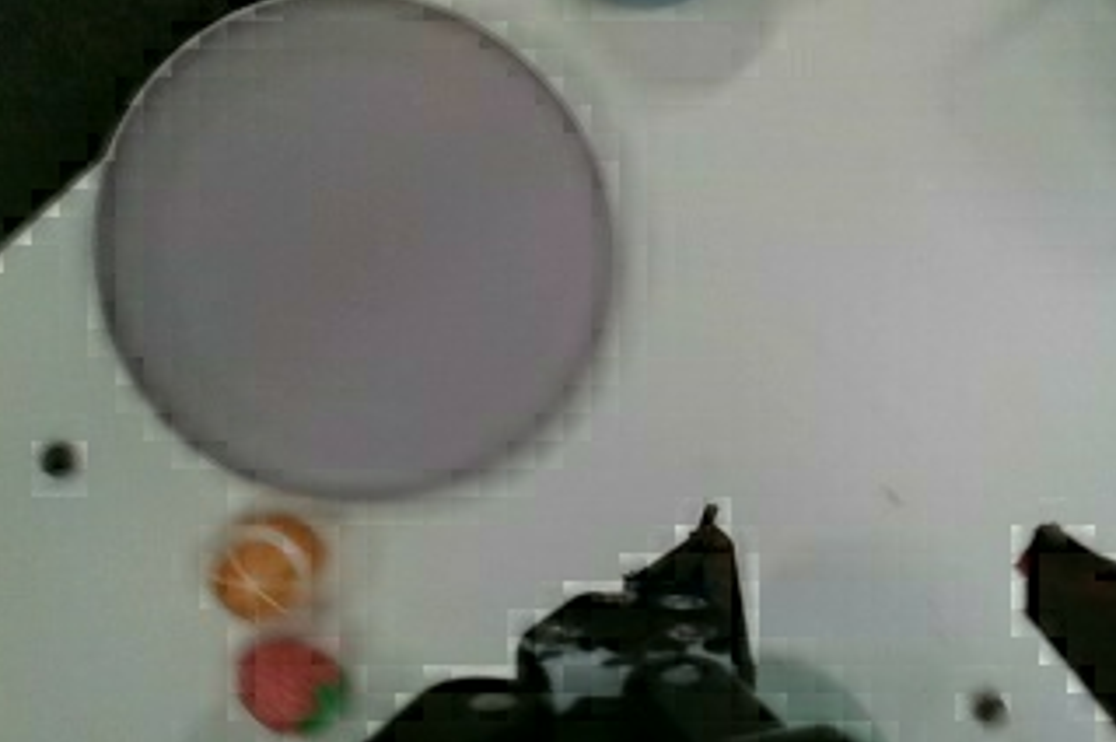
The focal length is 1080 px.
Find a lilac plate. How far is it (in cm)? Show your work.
Position in the image: (355, 239)
Opposite edges: (96, 245), (610, 245)
Apparent size = 610 - 96 = 514 px
Real size: about 25.4 cm
Distance = focal length * real size / apparent size = 1080 * 25.4 / 514 = 53.4 cm
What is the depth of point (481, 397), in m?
0.547
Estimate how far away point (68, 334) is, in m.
0.549
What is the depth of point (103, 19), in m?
1.012
